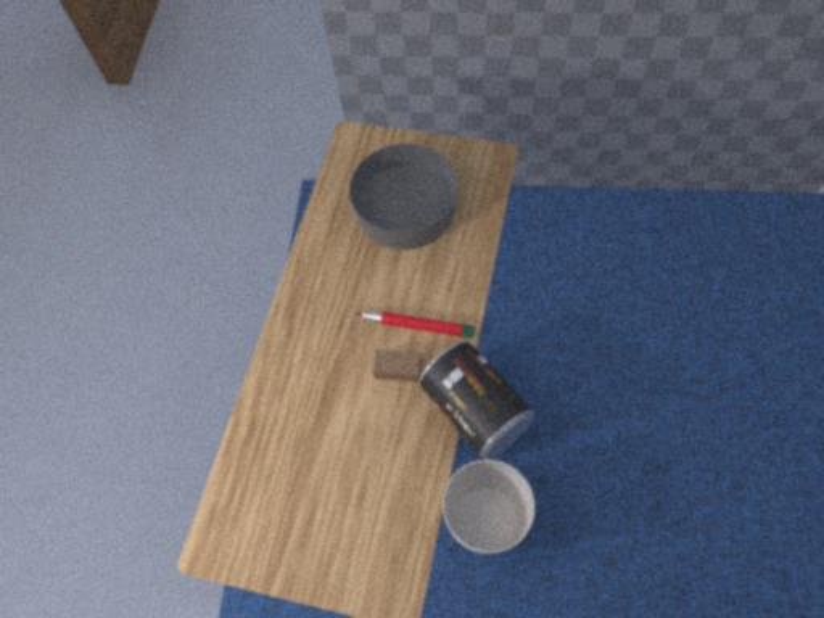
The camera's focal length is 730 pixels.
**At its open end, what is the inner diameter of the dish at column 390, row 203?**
0.136 metres

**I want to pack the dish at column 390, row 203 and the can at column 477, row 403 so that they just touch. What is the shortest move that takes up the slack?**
0.159 metres

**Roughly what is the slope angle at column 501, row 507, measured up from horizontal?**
1°

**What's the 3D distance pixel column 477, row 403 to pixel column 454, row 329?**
0.129 metres

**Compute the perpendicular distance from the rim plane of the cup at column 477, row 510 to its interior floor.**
0.061 metres

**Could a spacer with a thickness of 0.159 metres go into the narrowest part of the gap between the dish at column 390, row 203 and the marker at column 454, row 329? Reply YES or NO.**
NO

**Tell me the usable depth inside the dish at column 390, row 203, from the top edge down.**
0.039 metres

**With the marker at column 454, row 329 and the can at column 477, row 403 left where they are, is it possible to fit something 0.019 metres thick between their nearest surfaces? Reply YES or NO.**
YES

